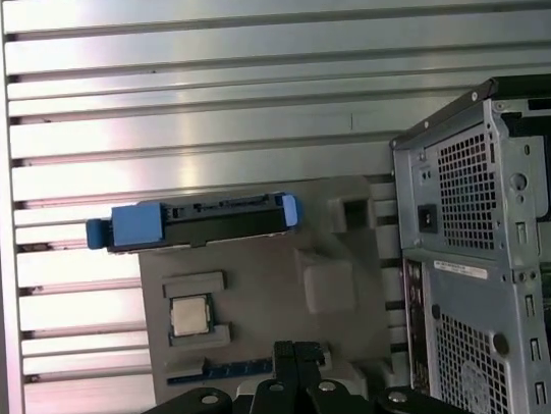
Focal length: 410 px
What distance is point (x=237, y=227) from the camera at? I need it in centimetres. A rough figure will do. 22 centimetres
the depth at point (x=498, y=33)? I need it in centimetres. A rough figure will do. 39 centimetres
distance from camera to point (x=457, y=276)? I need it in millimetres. 268 millimetres
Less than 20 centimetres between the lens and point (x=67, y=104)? No
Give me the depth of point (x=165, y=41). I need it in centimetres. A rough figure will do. 38 centimetres
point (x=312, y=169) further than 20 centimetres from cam Yes
